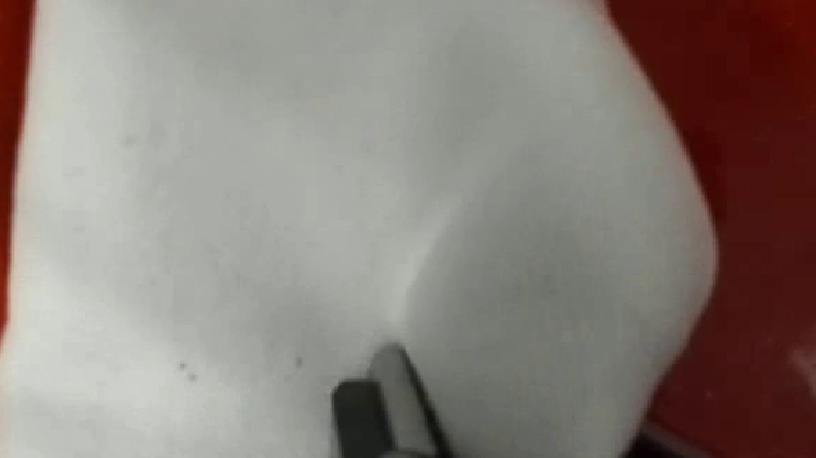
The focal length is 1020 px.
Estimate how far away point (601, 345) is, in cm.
14.0
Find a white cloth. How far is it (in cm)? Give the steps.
Location: (355, 158)
Edge pixels: (12, 243), (694, 323)
Span in pixels = sqrt((694 - 12)**2 + (323 - 243)**2) = 687 px
Physical span ~ 10.7 cm
Depth = focal length * physical span / span in pixels = 1020 * 10.7 / 687 = 15.9 cm
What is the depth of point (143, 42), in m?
0.156
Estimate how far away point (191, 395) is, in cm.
16.8
